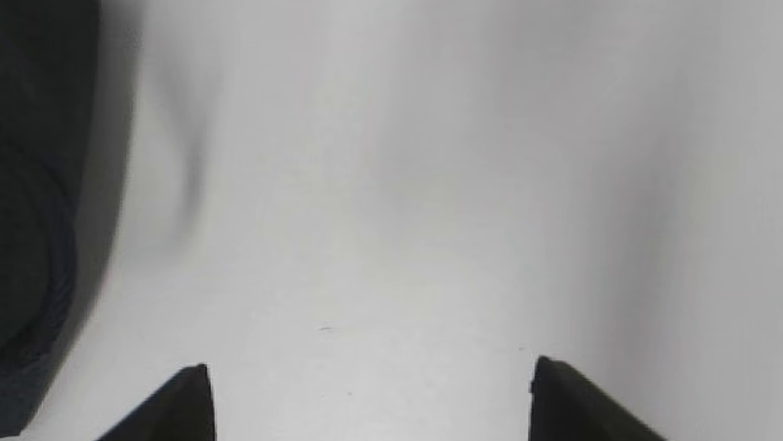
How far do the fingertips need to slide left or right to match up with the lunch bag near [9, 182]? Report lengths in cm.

14.8 centimeters left

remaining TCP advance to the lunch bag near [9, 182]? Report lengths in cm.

16.6 centimeters

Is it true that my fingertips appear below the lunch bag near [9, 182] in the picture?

yes

